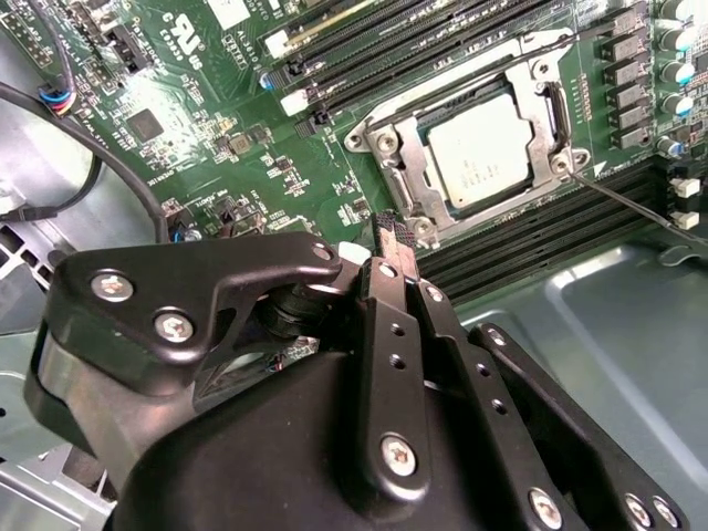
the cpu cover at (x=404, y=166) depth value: 0.194 meters
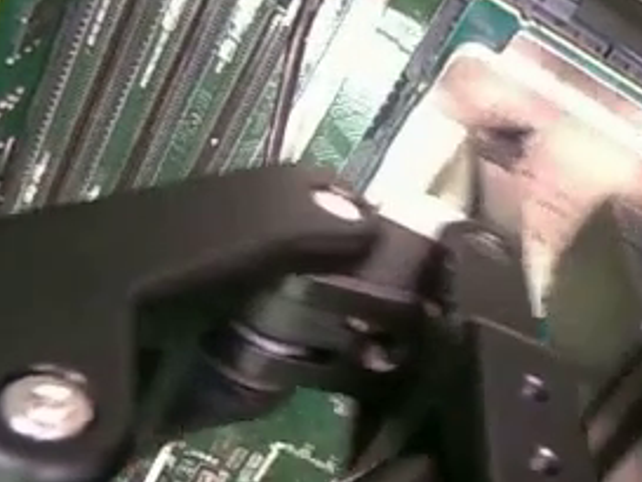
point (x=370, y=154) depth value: 0.161 meters
